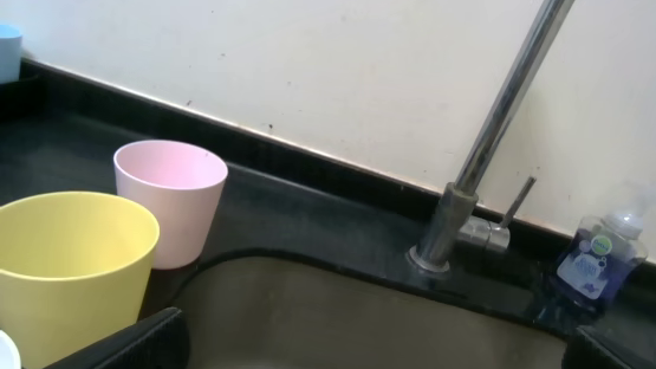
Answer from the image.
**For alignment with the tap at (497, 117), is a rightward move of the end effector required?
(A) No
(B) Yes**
(B) Yes

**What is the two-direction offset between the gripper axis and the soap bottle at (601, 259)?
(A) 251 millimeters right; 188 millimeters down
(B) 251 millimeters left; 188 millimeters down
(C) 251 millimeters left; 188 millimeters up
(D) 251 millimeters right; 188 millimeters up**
(A) 251 millimeters right; 188 millimeters down

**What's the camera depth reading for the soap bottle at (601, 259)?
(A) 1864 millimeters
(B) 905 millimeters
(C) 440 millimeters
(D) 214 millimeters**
(C) 440 millimeters

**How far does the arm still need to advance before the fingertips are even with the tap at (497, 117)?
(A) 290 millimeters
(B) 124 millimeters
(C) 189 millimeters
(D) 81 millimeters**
(A) 290 millimeters

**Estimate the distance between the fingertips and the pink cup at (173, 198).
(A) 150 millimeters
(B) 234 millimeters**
(B) 234 millimeters

